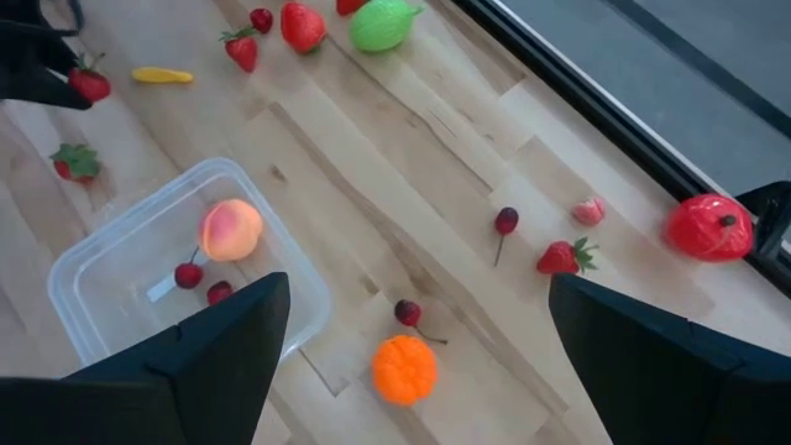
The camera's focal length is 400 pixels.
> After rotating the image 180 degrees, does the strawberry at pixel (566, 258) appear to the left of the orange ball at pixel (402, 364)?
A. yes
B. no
A. yes
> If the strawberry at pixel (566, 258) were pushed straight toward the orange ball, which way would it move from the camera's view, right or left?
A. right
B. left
B. left
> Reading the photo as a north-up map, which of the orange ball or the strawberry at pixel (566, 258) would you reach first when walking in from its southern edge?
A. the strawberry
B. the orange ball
B. the orange ball
